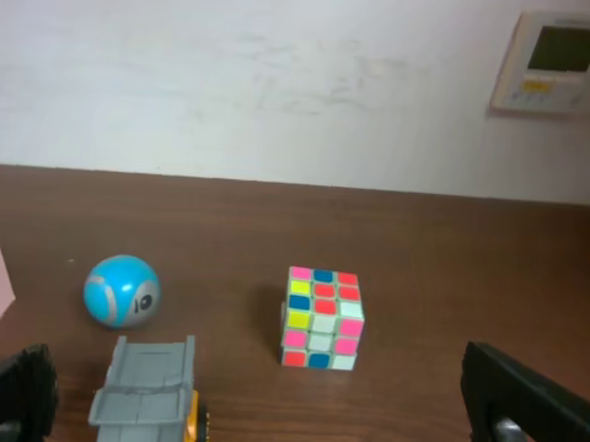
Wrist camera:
### An instruction says 'move ___ from the blue ball to reach the colour cube @ (x=321, y=306)' in the camera's view. Which word would make it wrong, right or left?
a: right b: left
b

### From the viewpoint of someone standing in front of the camera but facing away from the lens, on which side, left or right, does the blue ball sit relative to the colour cube @ (x=321, y=306)?
a: left b: right
a

